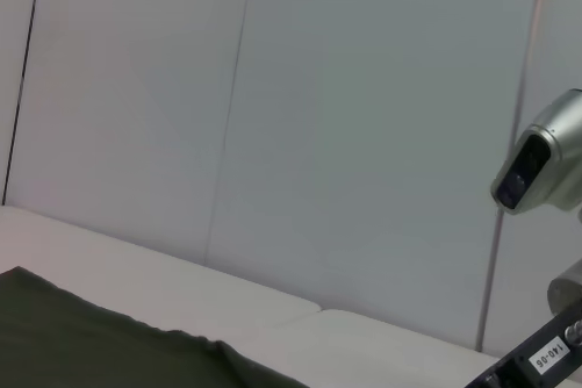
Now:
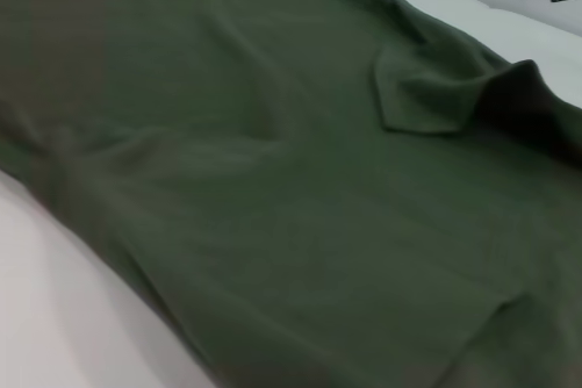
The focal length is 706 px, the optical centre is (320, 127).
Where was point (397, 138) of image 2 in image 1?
out of view
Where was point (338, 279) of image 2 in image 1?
out of view
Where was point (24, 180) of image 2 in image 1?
out of view
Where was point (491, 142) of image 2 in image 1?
out of view
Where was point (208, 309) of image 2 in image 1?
out of view
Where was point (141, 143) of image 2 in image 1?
out of view
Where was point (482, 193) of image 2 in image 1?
out of view
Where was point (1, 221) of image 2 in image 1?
out of view
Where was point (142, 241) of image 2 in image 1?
out of view
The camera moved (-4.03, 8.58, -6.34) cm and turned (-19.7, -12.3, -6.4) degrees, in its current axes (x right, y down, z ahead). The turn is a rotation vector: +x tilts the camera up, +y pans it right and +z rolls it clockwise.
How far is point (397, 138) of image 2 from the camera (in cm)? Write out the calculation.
Match in image 1: out of view, so can't triangulate
Depth ≈ 43.4 cm
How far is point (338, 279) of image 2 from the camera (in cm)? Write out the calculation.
Match in image 1: out of view, so can't triangulate
Depth ≈ 28.8 cm
